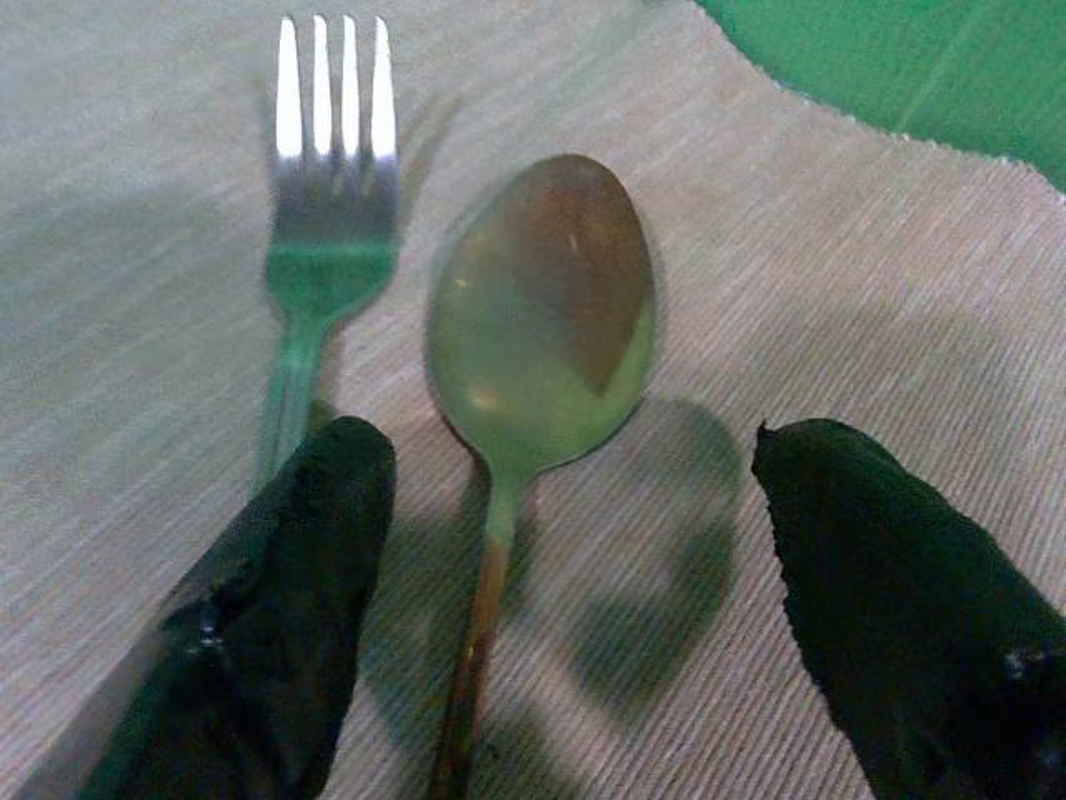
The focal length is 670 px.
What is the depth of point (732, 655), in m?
0.10
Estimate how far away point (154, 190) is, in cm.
13.5
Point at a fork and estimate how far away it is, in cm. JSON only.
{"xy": [330, 250], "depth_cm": 12.7}
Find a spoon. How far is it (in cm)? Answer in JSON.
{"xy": [542, 307], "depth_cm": 11.6}
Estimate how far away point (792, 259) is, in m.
0.14
